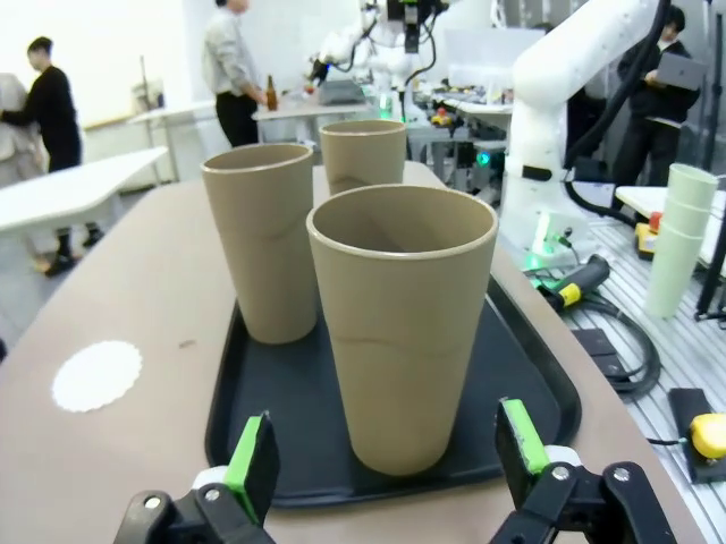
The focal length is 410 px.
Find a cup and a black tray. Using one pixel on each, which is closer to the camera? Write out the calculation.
Cup: pixel (391, 255), depth ~ 14.8 cm
Black tray: pixel (288, 380), depth ~ 31.6 cm
Depths: 14.8 < 31.6
Closer: cup
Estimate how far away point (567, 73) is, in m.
0.55
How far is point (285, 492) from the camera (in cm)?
22.9
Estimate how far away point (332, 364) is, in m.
0.33
